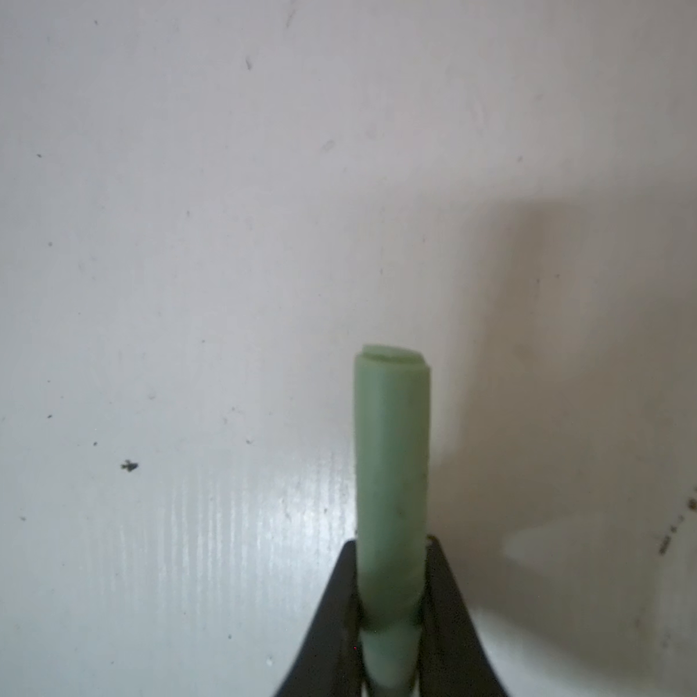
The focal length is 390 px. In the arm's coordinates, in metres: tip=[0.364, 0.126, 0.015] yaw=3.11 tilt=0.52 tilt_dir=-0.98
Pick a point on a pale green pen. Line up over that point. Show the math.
Pale green pen: at (389, 661)
Going straight down, the gripper lands at: (387, 563)
Offset right in the picture ~ 0.007 m
Offset up in the picture ~ -0.005 m
Picture right, in the arm's axes = (cos(yaw), sin(yaw)) = (cos(3.11), sin(3.11)) = (-1.000, 0.032)
Picture up, in the arm's axes = (-sin(yaw), cos(yaw)) = (-0.032, -1.000)
Move = offset right * picture right + offset up * picture up = 0.007 * (-1.000, 0.032) + (-0.005) * (-0.032, -1.000) = (-0.007, 0.005) m
New position = tip + move = (0.364, 0.126) + (-0.007, 0.005) = (0.357, 0.131) m
Length of the move = sqrt((-0.007)**2 + 0.005**2) = 0.009 m
Lined up to begin with (within 0.02 m)? 0.009 < 0.02, so yes
